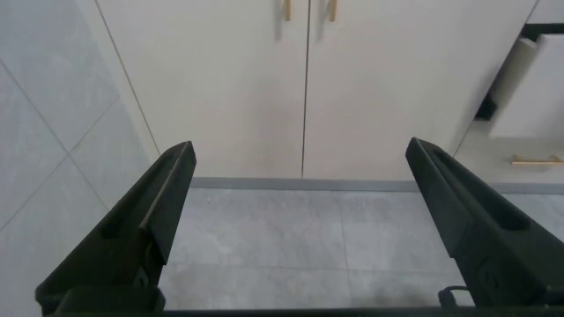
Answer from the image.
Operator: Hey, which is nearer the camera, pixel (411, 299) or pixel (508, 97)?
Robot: Pixel (508, 97).
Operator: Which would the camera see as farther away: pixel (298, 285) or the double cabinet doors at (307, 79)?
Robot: Pixel (298, 285).
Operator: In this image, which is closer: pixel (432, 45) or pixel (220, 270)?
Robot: Pixel (432, 45).
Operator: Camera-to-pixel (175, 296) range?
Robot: 761 mm.
